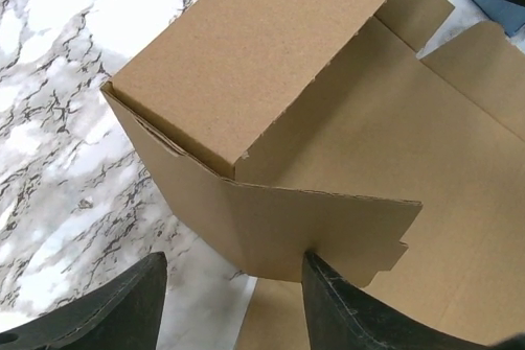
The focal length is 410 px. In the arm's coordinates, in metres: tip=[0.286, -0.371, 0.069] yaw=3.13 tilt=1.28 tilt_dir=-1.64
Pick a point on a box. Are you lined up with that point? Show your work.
Box: pixel (295, 57)
Where the gripper would land, going straight down: (217, 292)
Gap right in the picture ~ 0.012 m
Gap up in the picture ~ 0.054 m
Picture right, in the arm's axes = (cos(yaw), sin(yaw)) = (cos(3.13), sin(3.13)) = (-1.000, 0.012)
Picture up, in the arm's axes = (-sin(yaw), cos(yaw)) = (-0.012, -1.000)
Move = gap right * picture right + gap up * picture up = 0.012 * (-1.000, 0.012) + 0.054 * (-0.012, -1.000) = (-0.013, -0.054) m
Goal = tip + move = (0.286, -0.371) + (-0.013, -0.054) = (0.273, -0.425) m
Distance to move = sqrt((-0.013)**2 + (-0.054)**2) = 0.056 m
Lined up (within 0.02 m)? 0.056 >= 0.02, so no
